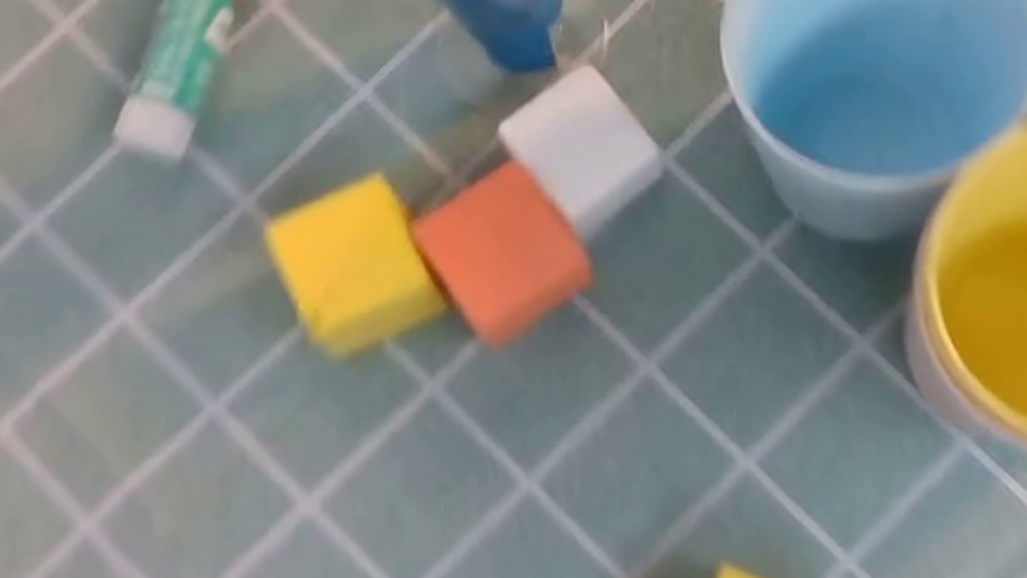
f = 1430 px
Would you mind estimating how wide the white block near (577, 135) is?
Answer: 4.0 centimetres
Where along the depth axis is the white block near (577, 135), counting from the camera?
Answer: 39.9 centimetres
